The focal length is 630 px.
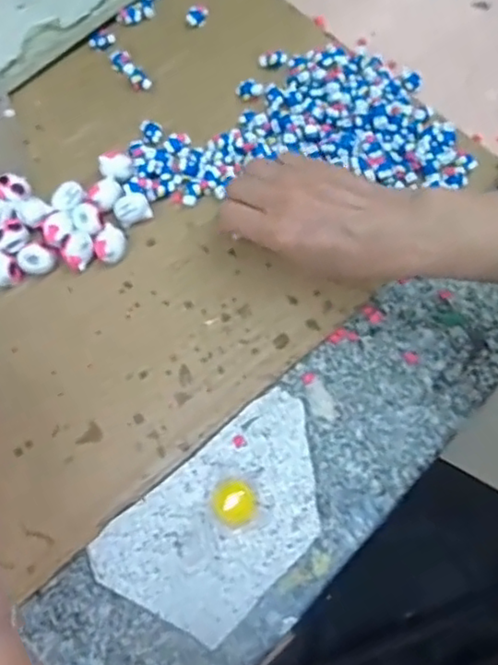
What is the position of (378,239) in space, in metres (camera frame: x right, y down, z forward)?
(0.077, -0.056, 0.380)

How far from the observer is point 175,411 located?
1.372 feet

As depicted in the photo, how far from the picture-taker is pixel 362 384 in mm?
438

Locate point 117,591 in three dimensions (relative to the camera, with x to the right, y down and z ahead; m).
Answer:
(-0.079, 0.153, 0.384)

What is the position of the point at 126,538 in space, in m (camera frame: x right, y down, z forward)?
(-0.075, 0.125, 0.393)

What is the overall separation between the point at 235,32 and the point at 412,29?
160 millimetres

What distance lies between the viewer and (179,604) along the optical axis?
1.251ft

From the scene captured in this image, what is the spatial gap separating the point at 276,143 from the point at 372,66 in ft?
0.38

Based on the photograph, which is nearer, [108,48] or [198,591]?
[198,591]

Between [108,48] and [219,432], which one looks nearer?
[219,432]

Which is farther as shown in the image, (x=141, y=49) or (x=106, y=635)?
(x=141, y=49)

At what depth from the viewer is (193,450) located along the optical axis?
0.41 meters

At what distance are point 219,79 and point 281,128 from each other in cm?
8.3

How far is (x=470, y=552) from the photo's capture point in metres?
0.50

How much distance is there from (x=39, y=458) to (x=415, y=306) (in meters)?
0.28

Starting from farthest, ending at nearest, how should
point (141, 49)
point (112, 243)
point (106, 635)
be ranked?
point (141, 49)
point (112, 243)
point (106, 635)

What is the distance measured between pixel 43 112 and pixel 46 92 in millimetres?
21

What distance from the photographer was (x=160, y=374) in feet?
1.39

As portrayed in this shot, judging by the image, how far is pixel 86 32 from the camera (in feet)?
1.68

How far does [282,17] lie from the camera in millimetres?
542

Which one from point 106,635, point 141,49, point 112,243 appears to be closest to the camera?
point 106,635

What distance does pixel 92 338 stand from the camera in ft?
1.43
